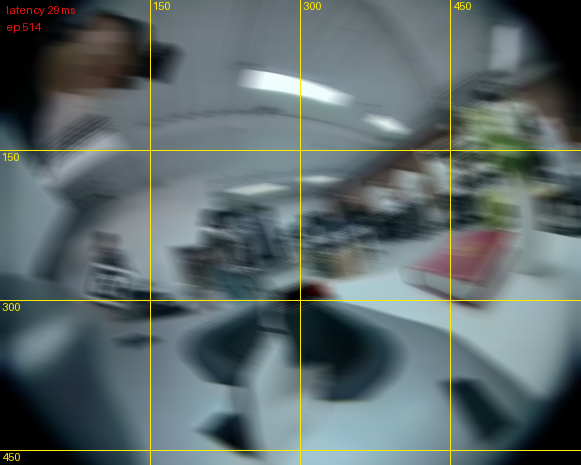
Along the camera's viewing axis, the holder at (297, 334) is 0.18 m out.
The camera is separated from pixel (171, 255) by 1.95 m.
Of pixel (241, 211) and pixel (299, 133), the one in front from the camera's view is pixel (299, 133).
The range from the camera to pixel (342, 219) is 2.46 m.
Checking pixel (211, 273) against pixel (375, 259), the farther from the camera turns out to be pixel (375, 259).
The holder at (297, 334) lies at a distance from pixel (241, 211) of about 4.78 m.
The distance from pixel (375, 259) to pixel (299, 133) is 2.99 m.
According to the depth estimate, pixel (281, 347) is 0.24 m from the camera.
